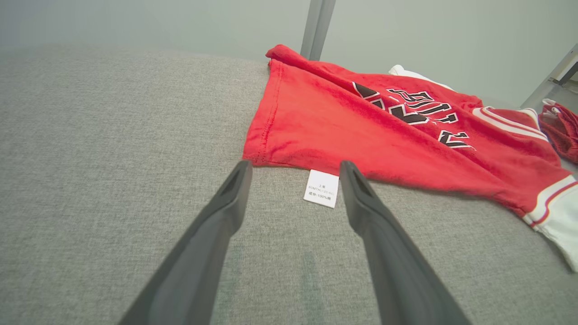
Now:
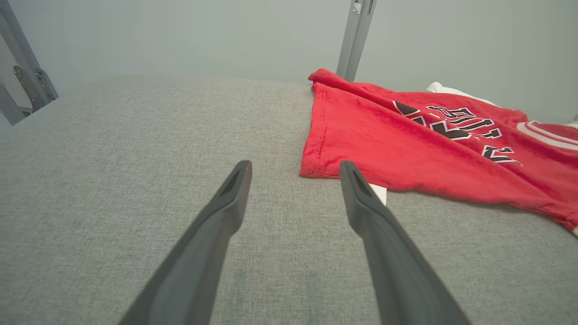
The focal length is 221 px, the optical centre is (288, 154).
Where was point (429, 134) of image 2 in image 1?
[387, 118]
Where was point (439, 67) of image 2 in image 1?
[402, 51]
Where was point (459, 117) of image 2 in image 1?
[417, 101]
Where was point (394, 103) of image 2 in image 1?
[354, 84]
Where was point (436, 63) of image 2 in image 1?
[399, 47]
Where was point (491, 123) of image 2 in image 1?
[448, 107]
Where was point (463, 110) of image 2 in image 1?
[422, 94]
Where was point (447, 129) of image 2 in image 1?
[405, 113]
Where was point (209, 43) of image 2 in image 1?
[157, 11]
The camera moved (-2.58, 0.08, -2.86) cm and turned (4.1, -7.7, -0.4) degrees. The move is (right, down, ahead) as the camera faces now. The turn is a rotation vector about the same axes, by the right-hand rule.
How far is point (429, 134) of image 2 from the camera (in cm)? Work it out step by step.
Same point in image 1: (387, 118)
Lens distortion: small
Corrected for the turn = (387, 118) rotated by (-4.1, 7.7, 0.4) degrees = (424, 133)
Shift in x = 424 - 429 = -5 px, too small to triangulate
Depth ≈ 27.4 cm
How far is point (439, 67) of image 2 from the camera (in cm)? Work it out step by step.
Same point in image 1: (402, 51)
Lens distortion: small
Corrected for the turn = (402, 51) rotated by (-4.1, 7.7, 0.4) degrees = (439, 63)
Shift in y = 63 - 67 = -4 px, too small to triangulate
Depth ≈ 72.3 cm
